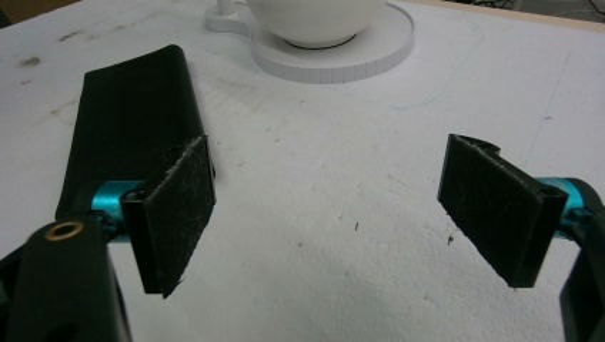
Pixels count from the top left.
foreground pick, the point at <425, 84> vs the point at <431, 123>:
point at <431, 123>
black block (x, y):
<121, 121>
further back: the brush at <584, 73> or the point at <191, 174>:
brush not found
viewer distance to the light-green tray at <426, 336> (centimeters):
not in this picture
